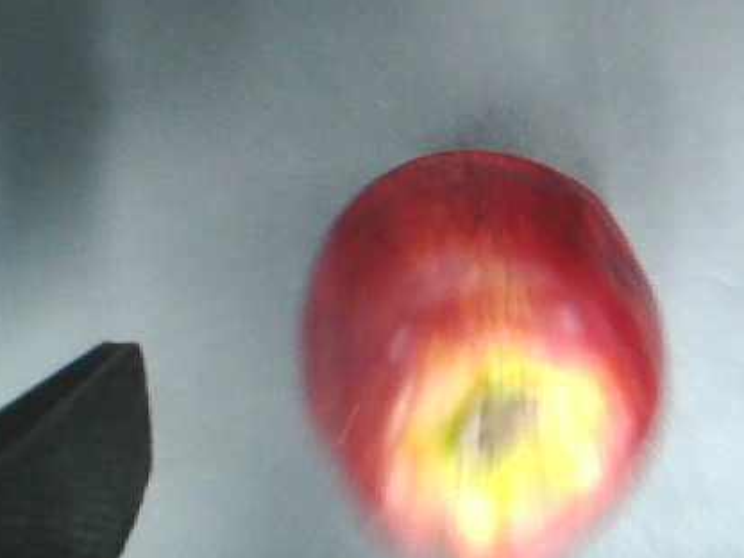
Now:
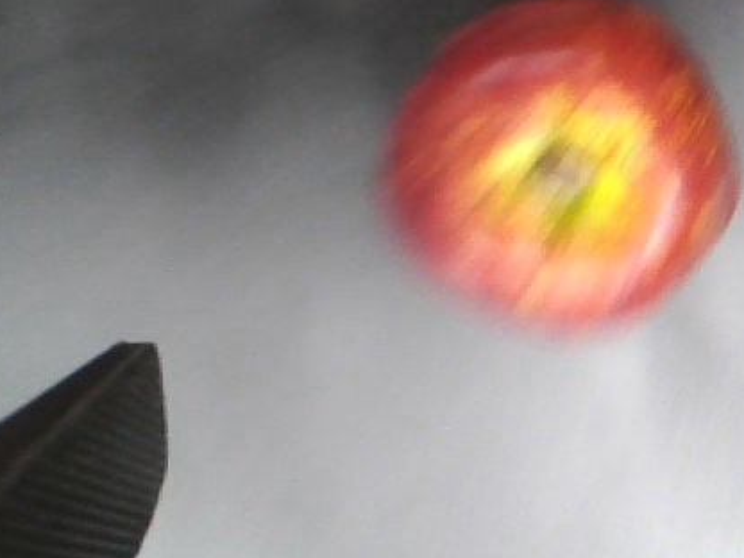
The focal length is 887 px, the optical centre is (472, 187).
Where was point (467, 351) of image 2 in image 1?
out of view
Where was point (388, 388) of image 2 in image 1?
[655, 9]
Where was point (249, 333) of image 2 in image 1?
out of view
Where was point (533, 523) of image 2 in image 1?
out of view
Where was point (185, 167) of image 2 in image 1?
out of view
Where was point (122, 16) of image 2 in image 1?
out of view
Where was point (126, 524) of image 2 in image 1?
on the gripper
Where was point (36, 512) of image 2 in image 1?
on the gripper
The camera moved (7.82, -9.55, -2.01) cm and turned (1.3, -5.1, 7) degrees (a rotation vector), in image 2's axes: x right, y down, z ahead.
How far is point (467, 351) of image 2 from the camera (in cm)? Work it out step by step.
Same point in image 1: out of view, so can't triangulate
Depth by eye ≈ 22.5 cm
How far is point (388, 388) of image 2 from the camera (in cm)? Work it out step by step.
Same point in image 1: (655, 9)
Lens distortion: small
Corrected for the turn = (655, 9) rotated by (-1.3, 5.1, -7) degrees = (715, 0)
Parallax in y = 0 - 388 = -388 px
Pixels from centre = 0 - 187 = -187 px
Depth = (focal length * move down - pixels from centre * move ahead) / parallax = (887 * (-9.55) - (-187) * (-2.01)) / (-388) = (-8470.85 - 375.87) / (-388) = -8846.72 / (-388) = 22.8 cm
